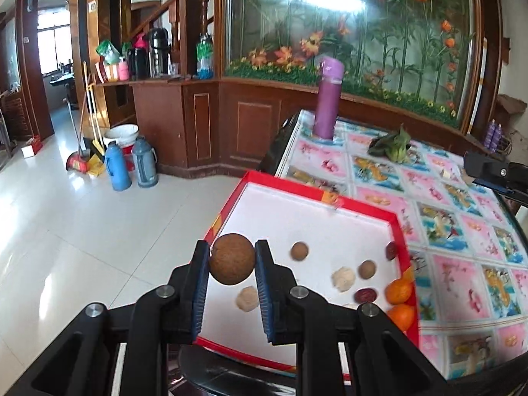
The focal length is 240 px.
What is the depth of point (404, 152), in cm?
49.0
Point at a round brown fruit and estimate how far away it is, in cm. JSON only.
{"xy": [231, 261], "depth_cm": 10.7}
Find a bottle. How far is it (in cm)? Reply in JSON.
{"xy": [329, 87], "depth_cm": 52.6}
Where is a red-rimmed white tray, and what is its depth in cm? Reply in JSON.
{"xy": [344, 230], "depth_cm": 31.4}
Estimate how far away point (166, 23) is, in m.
1.516
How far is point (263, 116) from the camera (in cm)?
146.6
